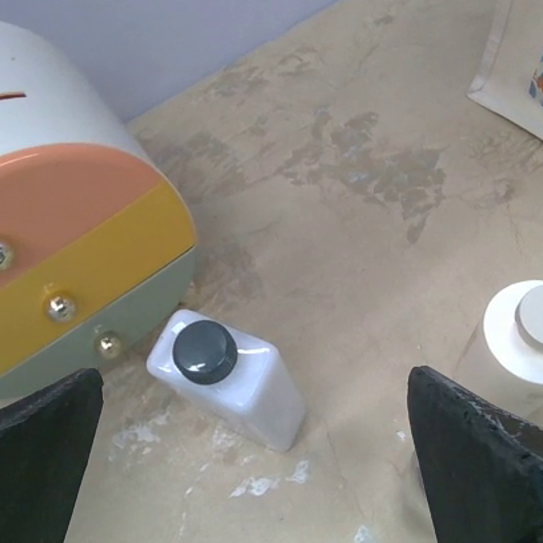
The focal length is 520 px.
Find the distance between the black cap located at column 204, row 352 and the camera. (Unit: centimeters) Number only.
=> 29.1
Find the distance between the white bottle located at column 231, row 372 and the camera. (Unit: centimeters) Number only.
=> 30.1
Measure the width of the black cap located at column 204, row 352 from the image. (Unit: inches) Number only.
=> 1.4
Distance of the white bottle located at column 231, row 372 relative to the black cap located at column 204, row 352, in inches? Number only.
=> 0.8
